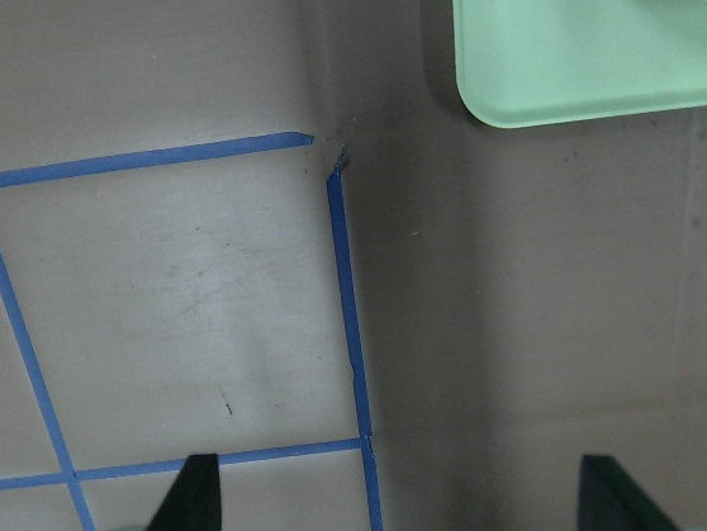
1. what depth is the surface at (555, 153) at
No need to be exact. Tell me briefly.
The surface at (555, 153) sits about 40 centimeters away.
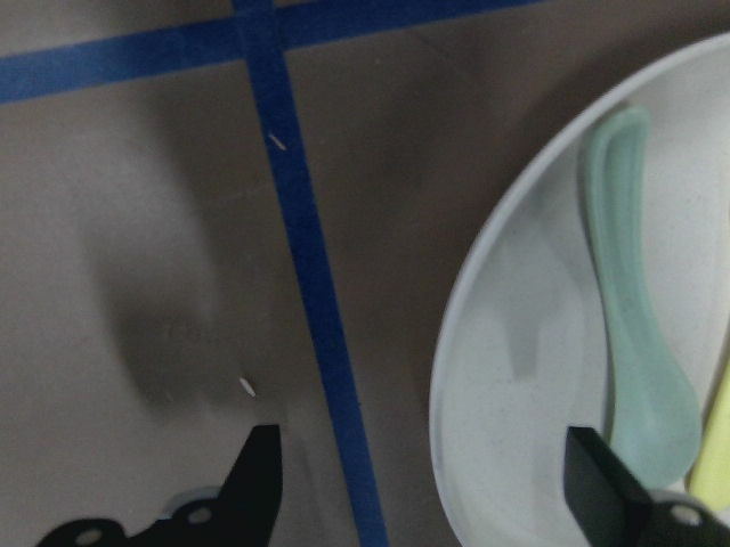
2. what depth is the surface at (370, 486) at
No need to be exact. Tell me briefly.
The surface at (370, 486) sits about 19 centimeters away.
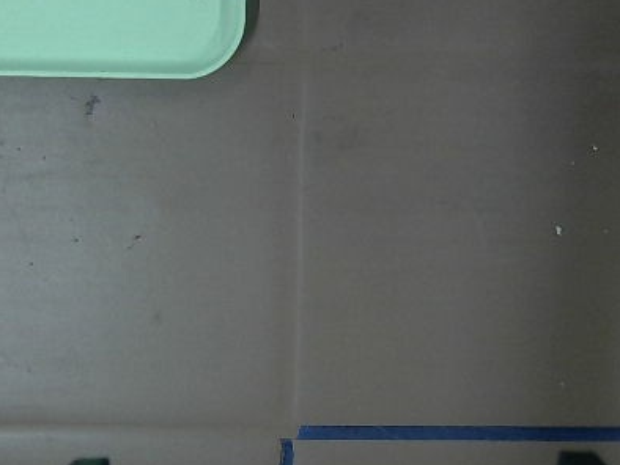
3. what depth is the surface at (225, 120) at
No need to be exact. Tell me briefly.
The surface at (225, 120) sits about 42 centimeters away.
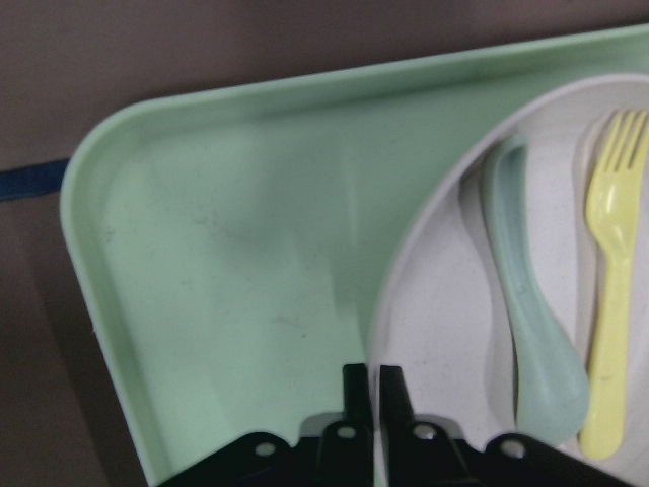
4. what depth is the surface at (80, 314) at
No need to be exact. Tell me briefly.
The surface at (80, 314) sits about 17 centimeters away.
